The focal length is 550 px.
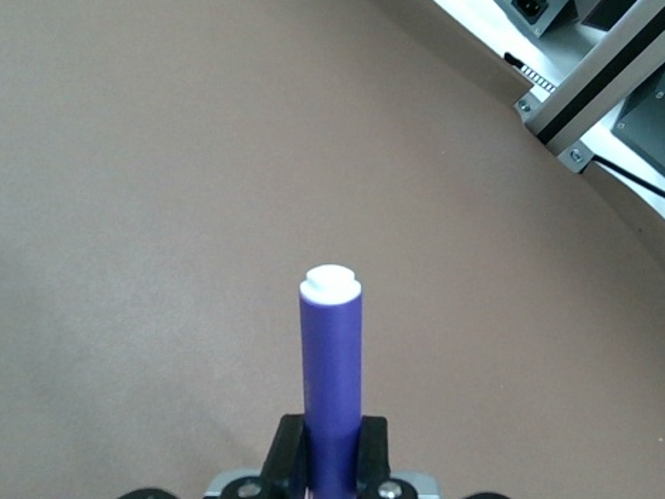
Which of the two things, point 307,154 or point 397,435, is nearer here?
point 397,435

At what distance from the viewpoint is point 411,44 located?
428 mm

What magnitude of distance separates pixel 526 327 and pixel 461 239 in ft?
0.23

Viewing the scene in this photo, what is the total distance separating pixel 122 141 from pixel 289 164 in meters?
0.10

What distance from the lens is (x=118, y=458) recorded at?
0.26 metres

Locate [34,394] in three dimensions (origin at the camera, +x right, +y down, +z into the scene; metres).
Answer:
(-0.138, 0.067, 0.264)

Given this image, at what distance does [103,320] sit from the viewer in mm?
286

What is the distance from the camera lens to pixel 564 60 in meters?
0.49

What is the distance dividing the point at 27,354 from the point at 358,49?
11.63 inches

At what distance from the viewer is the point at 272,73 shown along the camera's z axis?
380mm

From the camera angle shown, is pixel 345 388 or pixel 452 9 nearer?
pixel 345 388

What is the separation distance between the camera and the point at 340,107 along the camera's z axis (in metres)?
0.38

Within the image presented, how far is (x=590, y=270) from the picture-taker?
38.2cm

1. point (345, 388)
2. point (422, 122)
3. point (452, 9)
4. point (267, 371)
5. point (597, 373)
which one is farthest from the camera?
point (452, 9)

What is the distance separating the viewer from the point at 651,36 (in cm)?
31.8

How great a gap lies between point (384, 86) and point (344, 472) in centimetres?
31.2

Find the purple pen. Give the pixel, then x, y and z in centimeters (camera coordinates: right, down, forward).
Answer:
(330,371), at (0.0, 3.1, 13.9)

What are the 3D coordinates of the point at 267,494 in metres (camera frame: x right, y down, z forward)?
(-0.014, 0.052, 0.119)
